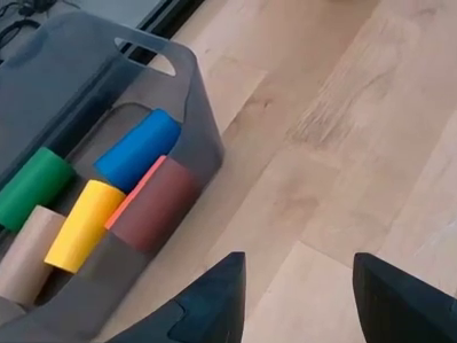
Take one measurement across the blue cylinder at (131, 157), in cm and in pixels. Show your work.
True size ≈ 6.1 cm
Endpoints: (107, 181), (171, 118)
Size in the image = √((171 - 107)² + (181 - 118)²) = 90 px
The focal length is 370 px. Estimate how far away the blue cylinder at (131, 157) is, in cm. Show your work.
Distance = focal length · true size / size in the image = 370 · 6.1 / 90 = 25.1 cm
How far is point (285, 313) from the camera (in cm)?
21.9
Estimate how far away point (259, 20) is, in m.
0.333
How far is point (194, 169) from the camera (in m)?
0.247
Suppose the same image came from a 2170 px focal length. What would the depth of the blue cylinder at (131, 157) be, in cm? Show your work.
Distance = focal length · true size / size in the image = 2170 · 6.1 / 90 = 147.1 cm
